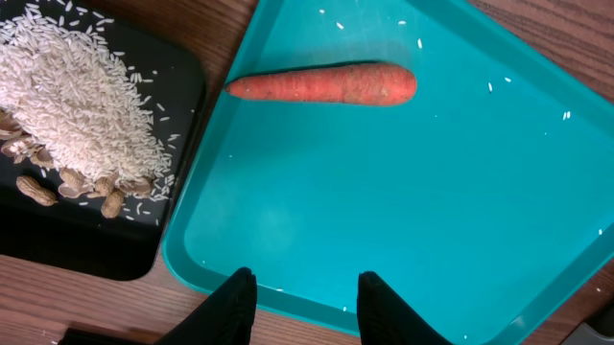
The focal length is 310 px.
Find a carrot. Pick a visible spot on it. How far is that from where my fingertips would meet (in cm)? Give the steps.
Where the fingertips would meet: at (304, 283), depth ≈ 9.5 cm
Carrot: at (369, 84), depth ≈ 20.4 cm
Forward = object depth − fingertip depth = 20.4 − 9.5 = 10.9 cm
Right of the fingertips ≈ 4.1 cm
Down from the fingertips ≈ -9.2 cm
Distance = √(forward² + right² + down²) = √(10.9² + 4.1² + (-9.2)²) = 14.8 cm
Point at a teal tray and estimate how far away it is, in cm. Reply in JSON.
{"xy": [444, 191], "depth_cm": 27.9}
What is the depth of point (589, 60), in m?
0.24
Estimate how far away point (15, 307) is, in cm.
29.0
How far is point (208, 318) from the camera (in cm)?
6.2
